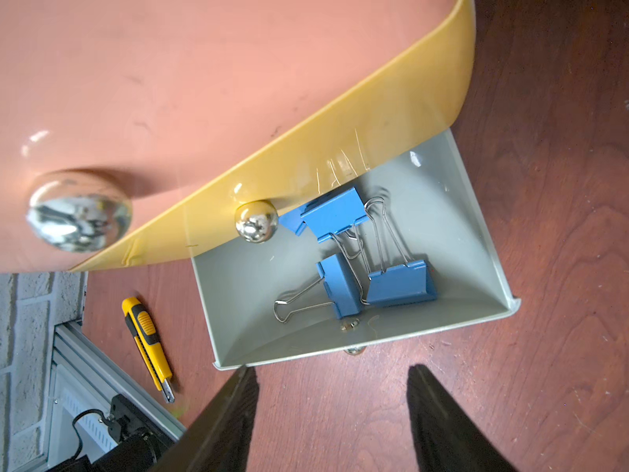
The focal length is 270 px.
> In the direction the gripper is pointing, how far off is the blue binder clip seen at (339, 281)?
Options: 13cm | 6cm | 1cm | 3cm
13cm
> Please check if the fingers are aligned to the blue binder clip seen at (339, 281) within 2cm.
Options: Yes | No
No
